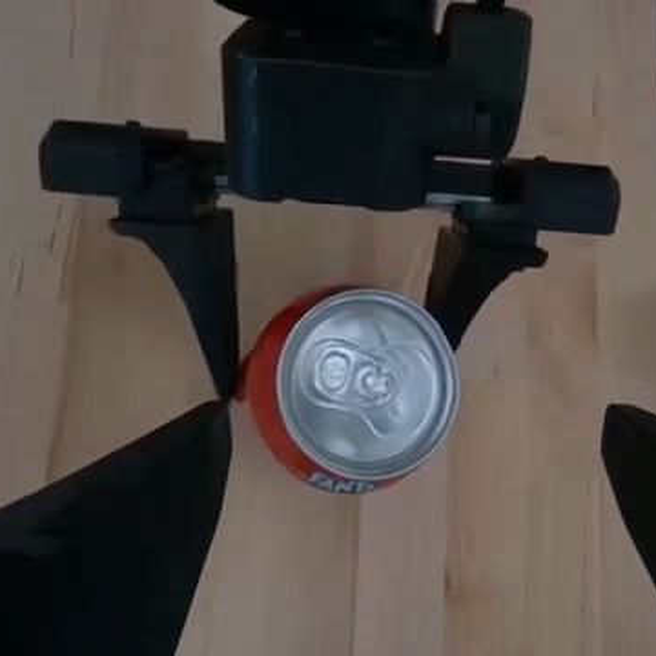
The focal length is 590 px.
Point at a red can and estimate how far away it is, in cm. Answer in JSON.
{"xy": [350, 372], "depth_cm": 16.8}
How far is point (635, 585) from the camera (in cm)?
32.8
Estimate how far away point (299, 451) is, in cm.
16.1
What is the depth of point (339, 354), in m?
0.168
